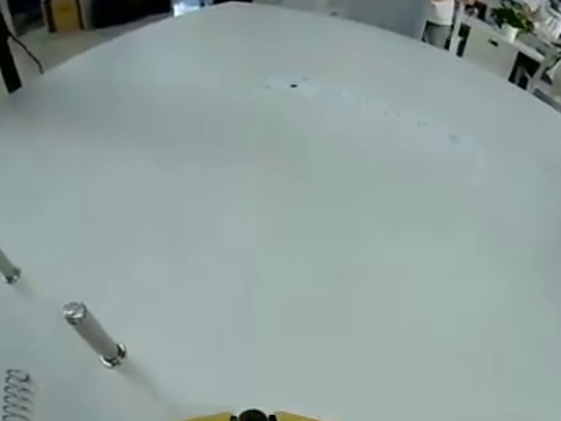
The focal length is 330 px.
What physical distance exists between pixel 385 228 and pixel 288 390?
0.148 m

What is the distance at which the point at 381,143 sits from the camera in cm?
34.7

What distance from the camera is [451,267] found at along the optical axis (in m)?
0.234

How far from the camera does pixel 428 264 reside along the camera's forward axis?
9.18 inches

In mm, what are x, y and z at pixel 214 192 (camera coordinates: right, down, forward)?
(-53, -15, 266)

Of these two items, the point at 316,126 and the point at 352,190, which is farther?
the point at 316,126

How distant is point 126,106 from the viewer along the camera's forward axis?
1.239 feet

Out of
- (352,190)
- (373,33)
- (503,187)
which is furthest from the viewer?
(373,33)

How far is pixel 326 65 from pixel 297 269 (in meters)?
0.416

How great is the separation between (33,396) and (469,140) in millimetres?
524

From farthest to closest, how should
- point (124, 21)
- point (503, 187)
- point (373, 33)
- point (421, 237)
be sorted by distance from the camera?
point (124, 21) → point (373, 33) → point (503, 187) → point (421, 237)

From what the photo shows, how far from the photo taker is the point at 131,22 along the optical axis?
12.574ft

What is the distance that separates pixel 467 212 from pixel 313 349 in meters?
0.209

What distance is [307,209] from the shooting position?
0.853 feet

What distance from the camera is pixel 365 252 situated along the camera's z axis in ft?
0.771

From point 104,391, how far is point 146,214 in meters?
0.138

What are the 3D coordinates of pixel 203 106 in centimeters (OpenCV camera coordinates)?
(-8.7, -12.6, 37.6)

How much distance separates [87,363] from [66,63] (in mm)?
645

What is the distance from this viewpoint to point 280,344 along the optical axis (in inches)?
7.04

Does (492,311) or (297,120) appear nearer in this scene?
(492,311)

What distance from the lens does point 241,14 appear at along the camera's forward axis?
79.9 centimetres

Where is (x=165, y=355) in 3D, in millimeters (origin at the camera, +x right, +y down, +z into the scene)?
(-64, 80, 166)

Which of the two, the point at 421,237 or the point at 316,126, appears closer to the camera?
the point at 421,237
